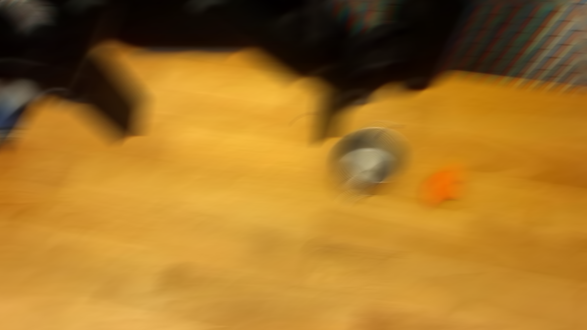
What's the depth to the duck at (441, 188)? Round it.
0.53 meters

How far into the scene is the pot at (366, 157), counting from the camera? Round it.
0.58 meters

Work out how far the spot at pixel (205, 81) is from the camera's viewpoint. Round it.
0.67 meters

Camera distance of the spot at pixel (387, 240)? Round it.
0.53 meters

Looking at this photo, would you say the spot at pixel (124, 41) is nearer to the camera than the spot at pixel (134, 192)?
yes

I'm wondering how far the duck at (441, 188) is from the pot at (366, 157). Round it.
0.13 meters

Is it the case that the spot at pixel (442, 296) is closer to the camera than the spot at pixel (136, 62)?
yes

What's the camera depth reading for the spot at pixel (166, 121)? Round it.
0.63 meters

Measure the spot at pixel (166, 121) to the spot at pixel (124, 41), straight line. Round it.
0.57 meters

